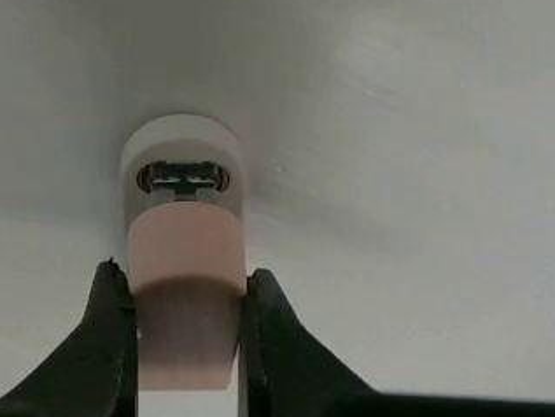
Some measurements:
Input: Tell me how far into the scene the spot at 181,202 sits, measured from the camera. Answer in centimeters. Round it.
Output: I'd say 12 centimeters.
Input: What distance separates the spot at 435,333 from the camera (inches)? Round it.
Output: Around 8 inches.
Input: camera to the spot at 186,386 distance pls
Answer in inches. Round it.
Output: Roughly 5 inches from the viewpoint.
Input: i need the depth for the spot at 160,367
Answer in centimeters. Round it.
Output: It's roughly 13 centimeters from the lens.
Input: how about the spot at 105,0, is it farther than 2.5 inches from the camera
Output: yep
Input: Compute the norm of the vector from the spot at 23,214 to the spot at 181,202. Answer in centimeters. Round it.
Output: 6 centimeters or so.
